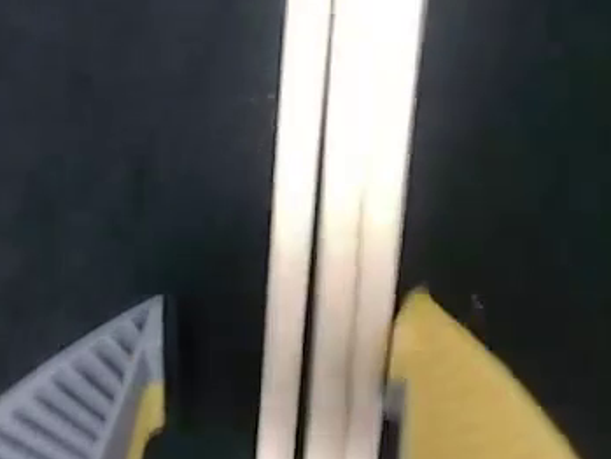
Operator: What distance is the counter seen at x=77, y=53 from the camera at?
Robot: 12.0 cm
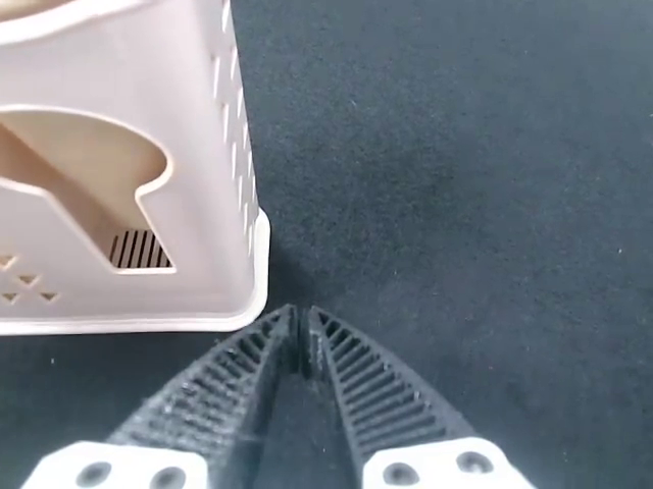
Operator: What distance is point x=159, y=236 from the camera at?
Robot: 13.7 cm
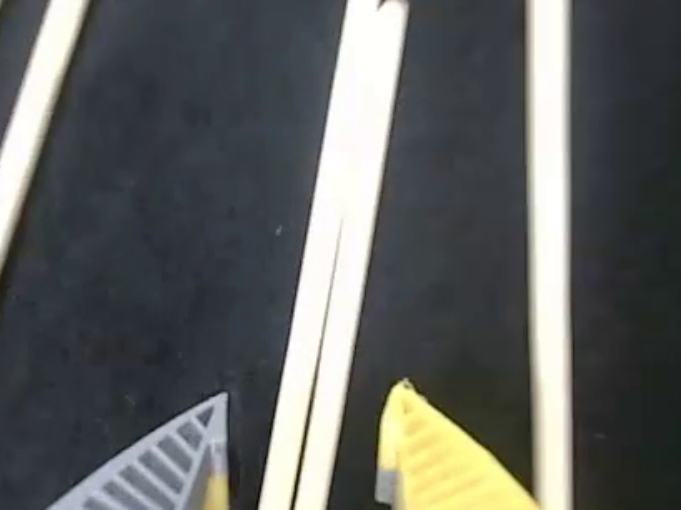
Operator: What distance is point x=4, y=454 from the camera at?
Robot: 13.8 cm
